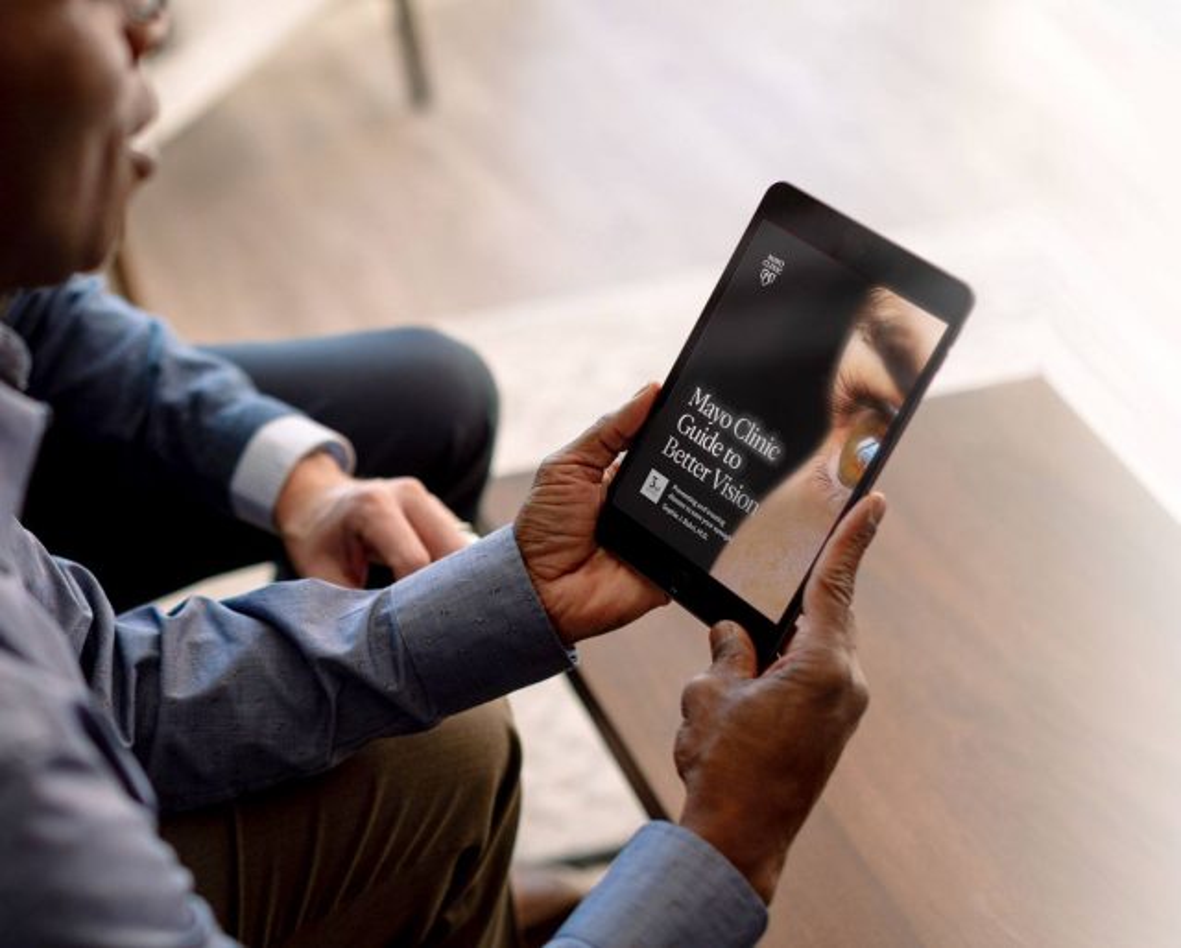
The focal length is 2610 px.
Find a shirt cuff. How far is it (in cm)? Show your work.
Pixel: (477, 626)
Opposite edges: (453, 554), (499, 696)
Span in the image = sqrt((499 - 453)^2 + (696 - 554)^2) = 149 px
Physical span ≈ 7.6 cm
Distance = focal length * physical span / span in the image = 2610 * 7.6 / 149 = 133.1 cm
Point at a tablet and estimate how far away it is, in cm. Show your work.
Pixel: (779, 414)
Opposite edges: (679, 602), (871, 233)
Span in the image = sqrt((871 - 679)^2 + (602 - 233)^2) = 416 px
Physical span ≈ 21.2 cm
Distance = focal length * physical span / span in the image = 2610 * 21.2 / 416 = 133.0 cm
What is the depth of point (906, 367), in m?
1.288
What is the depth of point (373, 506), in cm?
152.0
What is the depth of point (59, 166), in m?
1.138
